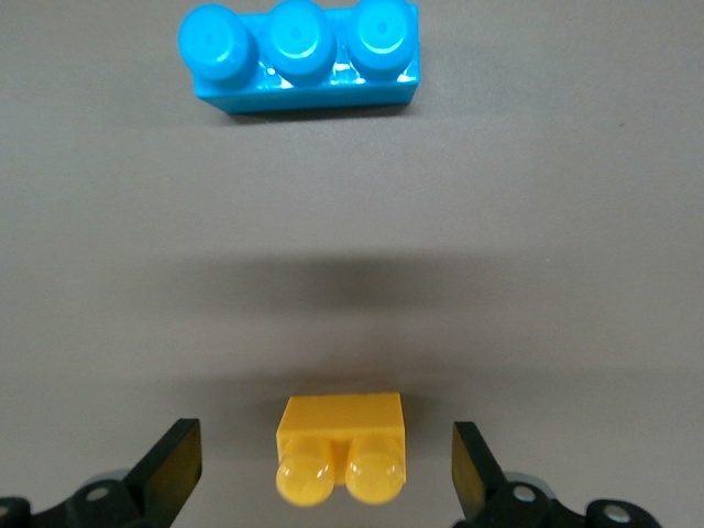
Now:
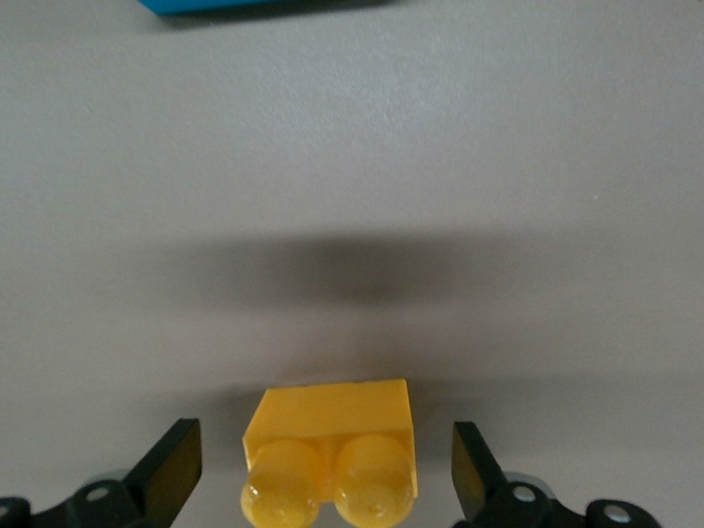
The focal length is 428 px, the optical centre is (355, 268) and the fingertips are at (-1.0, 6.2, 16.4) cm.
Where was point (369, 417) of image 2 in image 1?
[371, 421]
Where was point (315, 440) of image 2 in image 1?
[330, 437]
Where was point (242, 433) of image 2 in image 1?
[274, 429]
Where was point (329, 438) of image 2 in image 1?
[341, 436]
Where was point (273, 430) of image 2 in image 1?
[298, 428]
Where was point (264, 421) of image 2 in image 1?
[291, 421]
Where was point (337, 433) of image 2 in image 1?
[347, 432]
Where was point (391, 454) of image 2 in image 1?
[387, 449]
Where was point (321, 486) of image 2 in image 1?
[335, 471]
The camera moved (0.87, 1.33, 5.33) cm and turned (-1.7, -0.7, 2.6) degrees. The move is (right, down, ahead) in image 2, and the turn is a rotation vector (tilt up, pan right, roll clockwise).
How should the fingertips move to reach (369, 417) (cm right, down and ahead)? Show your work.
Match in image 1: (371, 421)
Lens distortion: small
Corrected for the turn = (371, 421) rotated by (1.7, 0.7, -2.6) degrees = (383, 406)
Parallax in x = 383 − 369 = 14 px
Pixels from centre = 383 − 355 = 28 px
Depth = (focal length × move right − pixels from centre × move ahead) ÷ parallax = (428 × 0.87 − 28 × 5.33) ÷ 14 = (372.36 − 149.24) ÷ 14 = 223.12 ÷ 14 = 15.9 cm
Right of the camera = (x − centre x) × depth ÷ focal length = (369 − 355) × 15.9 ÷ 428 = 0.5 cm
Down from the camera = (y − centre y) × depth ÷ focal length = (417 − 268) × 15.9 ÷ 428 = 5.5 cm
From the fingertips = (right, down, depth) − fingertips = (0.5, 5.5, 15.9) − (-1.0, 6.2, 16.4) = (1.5, -0.7, -0.5) cm
Between the fingers? yes
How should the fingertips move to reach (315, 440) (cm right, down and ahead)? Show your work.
Match in image 1: (330, 437)
Lens distortion: small
Corrected for the turn = (330, 437) rotated by (1.7, 0.7, -2.6) degrees = (343, 423)
Parallax in x = 343 − 315 = 28 px
Pixels from centre = 343 − 355 = -12 px
Depth = (focal length × move right − pixels from centre × move ahead) ÷ parallax = (428 × 0.87 − (-12) × 5.33) ÷ 28 = (372.36 − (-63.96)) ÷ 28 = 436.32 ÷ 28 = 15.6 cm
Right of the camera = (x − centre x) × depth ÷ focal length = (315 − 355) × 15.6 ÷ 428 = -1.5 cm
Down from the camera = (y − centre y) × depth ÷ focal length = (440 − 268) × 15.6 ÷ 428 = 6.3 cm
From the fingertips = (right, down, depth) − fingertips = (-1.5, 6.3, 15.6) − (-1.0, 6.2, 16.4) = (-0.5, 0.1, -0.8) cm
Between the fingers? yes
